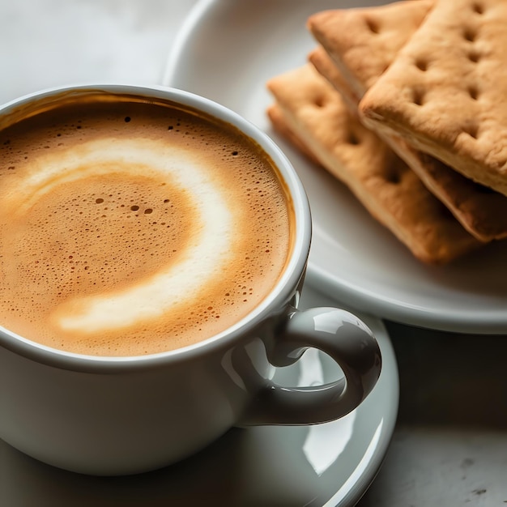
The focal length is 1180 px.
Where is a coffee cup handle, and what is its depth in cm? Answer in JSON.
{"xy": [325, 396], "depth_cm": 26.6}
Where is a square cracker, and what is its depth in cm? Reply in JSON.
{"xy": [367, 166], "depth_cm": 33.9}
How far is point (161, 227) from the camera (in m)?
0.269
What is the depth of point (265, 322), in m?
0.248
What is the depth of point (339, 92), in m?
0.352
